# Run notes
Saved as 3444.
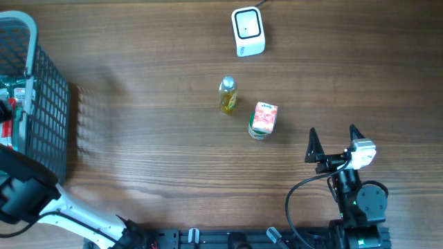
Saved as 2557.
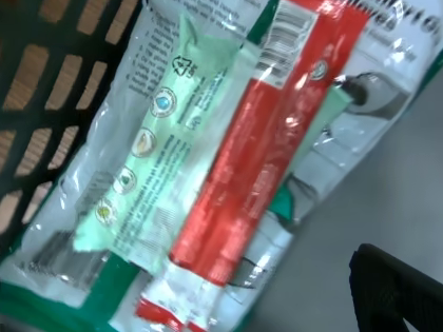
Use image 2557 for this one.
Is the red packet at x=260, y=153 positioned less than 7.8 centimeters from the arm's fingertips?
yep

